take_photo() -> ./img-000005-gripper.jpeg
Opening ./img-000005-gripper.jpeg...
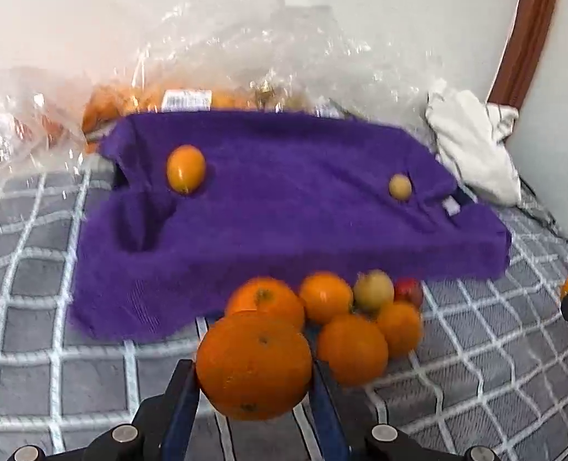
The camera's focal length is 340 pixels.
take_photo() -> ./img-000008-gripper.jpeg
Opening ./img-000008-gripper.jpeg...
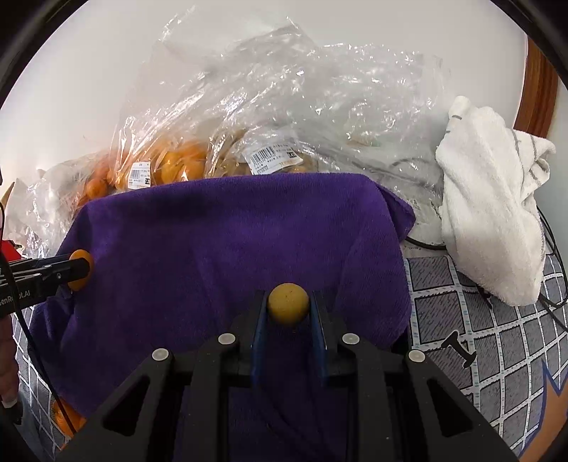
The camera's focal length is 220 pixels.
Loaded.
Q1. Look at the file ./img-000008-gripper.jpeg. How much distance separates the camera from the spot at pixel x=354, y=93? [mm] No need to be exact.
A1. around 191 mm

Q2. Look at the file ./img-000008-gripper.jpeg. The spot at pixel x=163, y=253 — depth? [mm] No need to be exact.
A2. around 169 mm

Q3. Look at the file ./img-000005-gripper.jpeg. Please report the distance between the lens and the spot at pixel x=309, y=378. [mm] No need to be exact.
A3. around 104 mm

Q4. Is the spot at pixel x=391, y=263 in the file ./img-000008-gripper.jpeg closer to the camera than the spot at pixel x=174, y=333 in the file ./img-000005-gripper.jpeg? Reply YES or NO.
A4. YES

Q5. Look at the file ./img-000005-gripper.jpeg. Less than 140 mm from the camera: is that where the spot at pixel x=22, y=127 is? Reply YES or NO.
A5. NO

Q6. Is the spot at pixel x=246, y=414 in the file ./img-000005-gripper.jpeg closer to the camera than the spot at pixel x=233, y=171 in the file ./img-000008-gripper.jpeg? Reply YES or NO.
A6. YES

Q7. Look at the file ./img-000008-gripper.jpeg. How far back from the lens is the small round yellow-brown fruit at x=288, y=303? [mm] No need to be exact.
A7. around 106 mm

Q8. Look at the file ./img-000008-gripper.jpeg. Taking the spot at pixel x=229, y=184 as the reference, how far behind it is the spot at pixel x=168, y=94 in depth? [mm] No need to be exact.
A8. around 40 mm

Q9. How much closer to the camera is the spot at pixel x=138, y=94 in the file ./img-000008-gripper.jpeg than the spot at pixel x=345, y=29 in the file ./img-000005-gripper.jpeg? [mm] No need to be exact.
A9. 268 mm

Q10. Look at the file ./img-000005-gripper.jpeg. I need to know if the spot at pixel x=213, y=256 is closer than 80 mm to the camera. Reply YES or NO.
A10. NO

